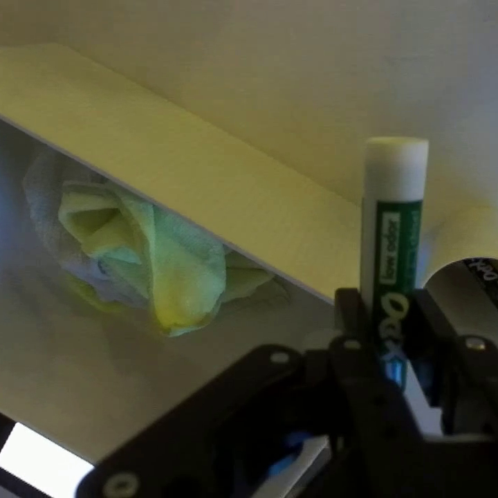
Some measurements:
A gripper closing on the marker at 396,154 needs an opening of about 1.6 centimeters.
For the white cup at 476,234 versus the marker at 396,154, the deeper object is the white cup.
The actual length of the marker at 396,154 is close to 6.6 centimeters.
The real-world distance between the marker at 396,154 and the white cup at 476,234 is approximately 23.0 centimeters.
